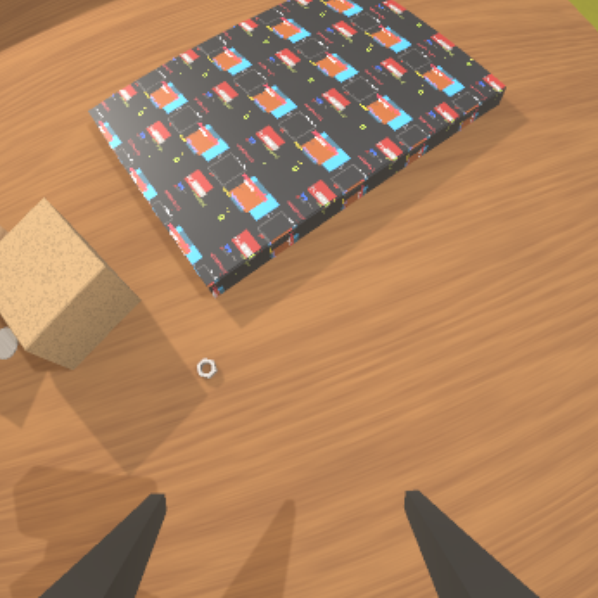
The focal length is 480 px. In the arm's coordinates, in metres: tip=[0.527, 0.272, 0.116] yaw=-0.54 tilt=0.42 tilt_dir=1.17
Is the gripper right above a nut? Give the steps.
Nut: pixel (203, 363)
Where the gripper would land: (298, 479)
Error right in the image ~ -0.051 m
Error up in the image ~ 0.062 m
Image right, in the arm's axes = (cos(yaw), sin(yaw)) = (cos(-0.54), sin(-0.54)) = (0.858, -0.514)
Image up, in the arm's axes = (-sin(yaw), cos(yaw)) = (0.514, 0.858)
Move = error right * image right + error up * image up = -0.051 * (0.858, -0.514) + 0.062 * (0.514, 0.858) = (-0.012, 0.079) m
Goal = tip + move = (0.527, 0.272) + (-0.012, 0.079) = (0.515, 0.351) m
Distance to move = sqrt((-0.012)**2 + 0.079**2) = 0.080 m
Lined up (within 0.02 m)? 0.080 >= 0.02, so no
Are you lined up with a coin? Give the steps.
Coin: pixel (4, 344)
Where the gripper would land: (298, 479)
Error right in the image ~ -0.186 m
Error up in the image ~ 0.071 m
Image right, in the arm's axes = (cos(yaw), sin(yaw)) = (cos(-0.54), sin(-0.54)) = (0.858, -0.514)
Image up, in the arm's axes = (-sin(yaw), cos(yaw)) = (0.514, 0.858)
Move = error right * image right + error up * image up = -0.186 * (0.858, -0.514) + 0.071 * (0.514, 0.858) = (-0.123, 0.157) m
Goal = tip + move = (0.527, 0.272) + (-0.123, 0.157) = (0.404, 0.429) m
Distance to move = sqrt((-0.123)**2 + 0.157**2) = 0.199 m
Lined up (within 0.02 m)? 0.199 >= 0.02, so no
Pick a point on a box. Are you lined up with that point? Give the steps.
Box: pixel (54, 287)
Where the gripper would land: (298, 479)
Error right in the image ~ -0.119 m
Error up in the image ~ 0.090 m
Image right, in the arm's axes = (cos(yaw), sin(yaw)) = (cos(-0.54), sin(-0.54)) = (0.858, -0.514)
Image up, in the arm's axes = (-sin(yaw), cos(yaw)) = (0.514, 0.858)
Move = error right * image right + error up * image up = -0.119 * (0.858, -0.514) + 0.090 * (0.514, 0.858) = (-0.056, 0.138) m
Goal = tip + move = (0.527, 0.272) + (-0.056, 0.138) = (0.471, 0.410) m
Distance to move = sqrt((-0.056)**2 + 0.138**2) = 0.149 m
Lined up (within 0.02 m)? 0.149 >= 0.02, so no
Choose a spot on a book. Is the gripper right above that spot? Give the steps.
Book: pixel (289, 121)
Where the gripper would land: (298, 479)
Error right in the image ~ -0.002 m
Error up in the image ~ 0.209 m
Image right, in the arm's axes = (cos(yaw), sin(yaw)) = (cos(-0.54), sin(-0.54)) = (0.858, -0.514)
Image up, in the arm's axes = (-sin(yaw), cos(yaw)) = (0.514, 0.858)
Move = error right * image right + error up * image up = -0.002 * (0.858, -0.514) + 0.209 * (0.514, 0.858) = (0.106, 0.180) m
Goal = tip + move = (0.527, 0.272) + (0.106, 0.180) = (0.633, 0.452) m
Distance to move = sqrt(0.106**2 + 0.180**2) = 0.209 m
Lined up (within 0.02 m)? 0.209 >= 0.02, so no
